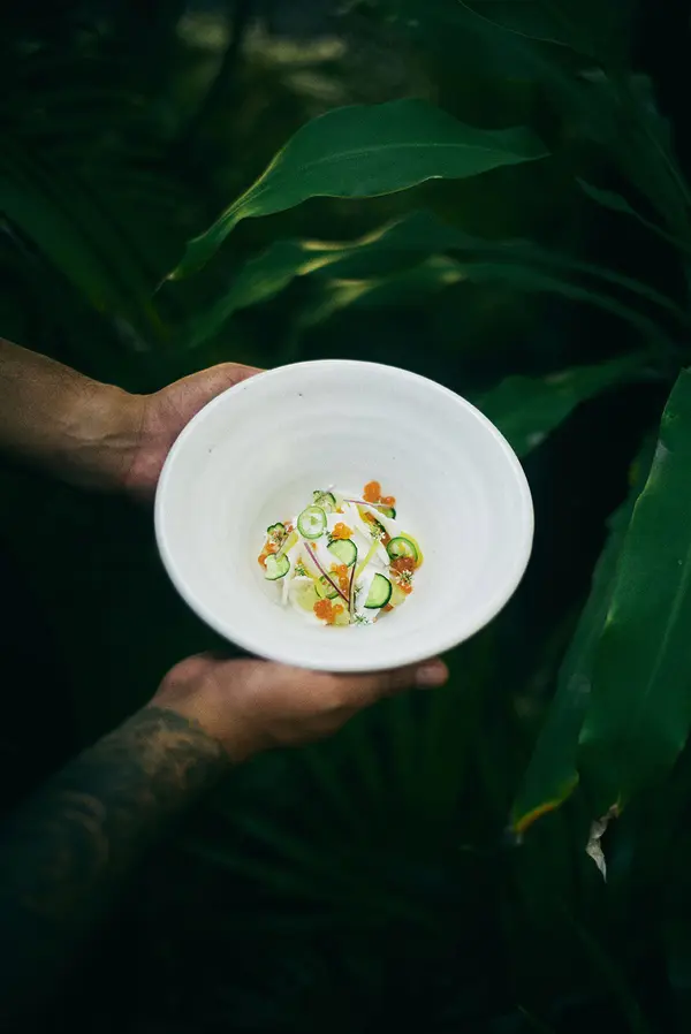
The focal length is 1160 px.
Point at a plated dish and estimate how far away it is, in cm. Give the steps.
Location: (342, 557)
Edge pixels: (262, 567), (419, 548)
Apparent span = sqrt((419 - 262)**2 + (567 - 548)**2) = 158 px
Physical span ~ 10.1 cm
Depth = focal length * physical span / apparent span = 1160 * 10.1 / 158 = 74.2 cm
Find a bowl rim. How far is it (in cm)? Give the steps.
Location: (348, 660)
Edge pixels: (154, 504), (531, 539)
Apparent span = sqrt((531 - 154)**2 + (539 - 504)**2) = 379 px
Physical span ~ 21.2 cm
Depth = focal length * physical span / apparent span = 1160 * 21.2 / 379 = 64.9 cm
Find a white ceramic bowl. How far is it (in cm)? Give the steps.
Location: (346, 453)
Edge pixels: (159, 494), (532, 522)
Apparent span = sqrt((532 - 159)**2 + (522 - 494)**2) = 374 px
Physical span ~ 23.2 cm
Depth = focal length * physical span / apparent span = 1160 * 23.2 / 374 = 72.0 cm
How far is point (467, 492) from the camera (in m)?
0.72
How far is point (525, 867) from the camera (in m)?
0.83
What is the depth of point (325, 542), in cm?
74.4
